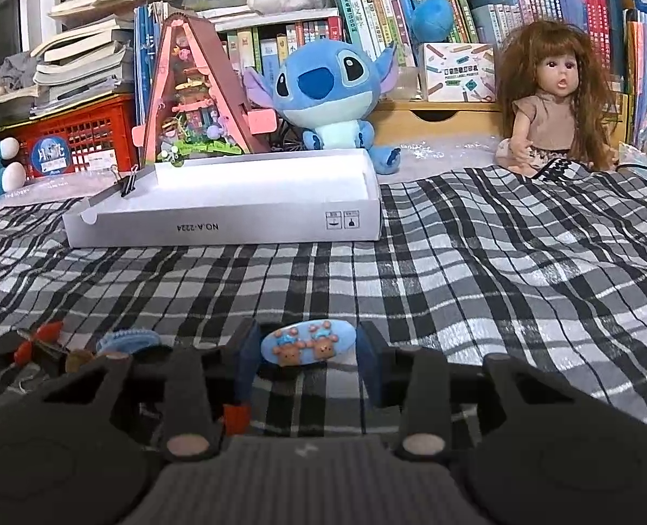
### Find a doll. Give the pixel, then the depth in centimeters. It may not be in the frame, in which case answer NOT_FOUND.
<551, 103>, 47cm

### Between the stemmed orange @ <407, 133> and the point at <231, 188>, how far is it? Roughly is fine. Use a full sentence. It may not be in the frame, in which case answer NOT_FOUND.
NOT_FOUND

